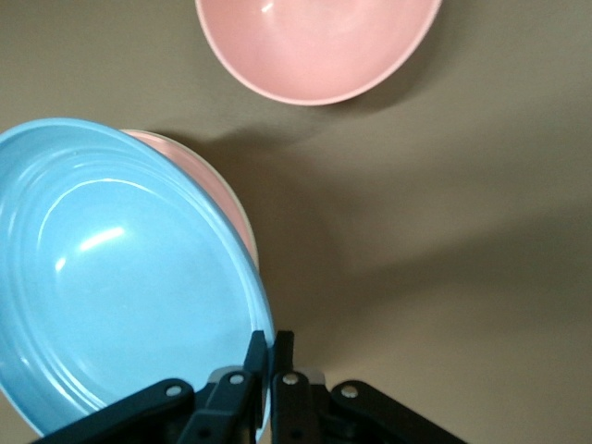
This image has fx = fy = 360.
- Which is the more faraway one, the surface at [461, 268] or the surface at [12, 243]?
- The surface at [461, 268].
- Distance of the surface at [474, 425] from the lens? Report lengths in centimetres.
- Around 27.4 cm.
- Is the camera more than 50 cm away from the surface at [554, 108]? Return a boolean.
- False
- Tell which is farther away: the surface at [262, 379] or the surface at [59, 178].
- The surface at [59, 178].
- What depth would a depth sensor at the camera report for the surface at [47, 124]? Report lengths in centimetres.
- Around 13.6 cm.
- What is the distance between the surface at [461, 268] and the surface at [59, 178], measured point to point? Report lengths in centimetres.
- Around 24.5 cm.
